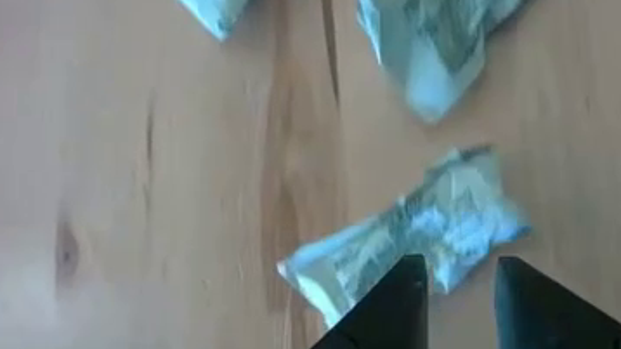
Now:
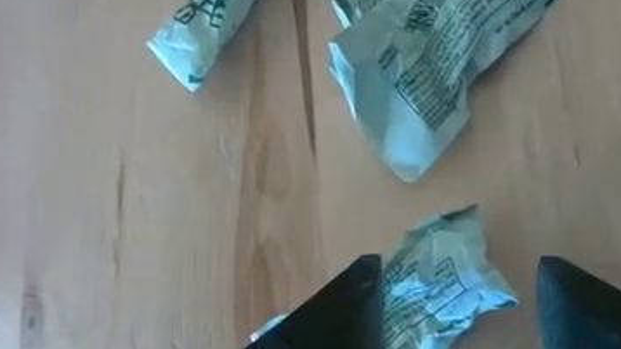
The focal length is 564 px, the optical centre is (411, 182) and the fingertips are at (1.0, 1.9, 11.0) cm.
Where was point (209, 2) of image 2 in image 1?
out of view
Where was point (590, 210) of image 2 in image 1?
[598, 149]
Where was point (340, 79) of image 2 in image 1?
[368, 27]
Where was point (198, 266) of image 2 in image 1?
[227, 205]
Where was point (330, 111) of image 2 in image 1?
[353, 58]
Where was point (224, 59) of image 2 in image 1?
[251, 8]
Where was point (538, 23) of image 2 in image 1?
out of view
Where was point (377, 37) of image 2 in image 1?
out of view
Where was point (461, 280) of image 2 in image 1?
[478, 212]
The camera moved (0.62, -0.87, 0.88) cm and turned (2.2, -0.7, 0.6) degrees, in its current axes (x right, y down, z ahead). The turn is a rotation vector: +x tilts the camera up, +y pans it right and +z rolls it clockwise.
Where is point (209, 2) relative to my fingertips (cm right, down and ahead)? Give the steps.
Same point in image 1: out of view, so can't triangulate
Depth ≈ 13.8 cm
Right of the camera = (x − centre x) × depth / focal length = (209 − 411) × 13.8 / 564 = -4.9 cm
Down from the camera = (y − centre y) × depth / focal length = (2 − 182) × 13.8 / 564 = -4.4 cm
From the fingertips = (right, down, depth) − fingertips = (-4.9, -4.4, 13.8) − (1.0, 1.9, 11.0) = (-5.9, -6.3, 2.8) cm
Between the fingers? no
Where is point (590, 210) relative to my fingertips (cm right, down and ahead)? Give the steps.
Same point in image 1: (598, 149)
Lens distortion: small
Corrected for the turn = (598, 149) rotated by (-2.2, 0.7, -0.6) degrees = (605, 169)
Shift in y = 169 − 210 = -41 px
Pixels from centre = 169 − 182 = -13 px
Depth = (focal length × move down − pixels from centre × move ahead) / shift = (564 × (-0.87) − (-13) × 0.88) / (-41) = (-490.68 − (-11.44)) / (-41) = -479.24 / (-41) = 11.7 cm
Right of the camera = (x − centre x) × depth / focal length = (590 − 411) × 11.7 / 564 = 3.7 cm
Down from the camera = (y − centre y) × depth / focal length = (210 − 182) × 11.7 / 564 = 0.6 cm
From the fingertips = (right, down, depth) − fingertips = (3.7, 0.6, 11.7) − (1.0, 1.9, 11.0) = (2.7, -1.3, 0.7) cm
Between the fingers? maybe
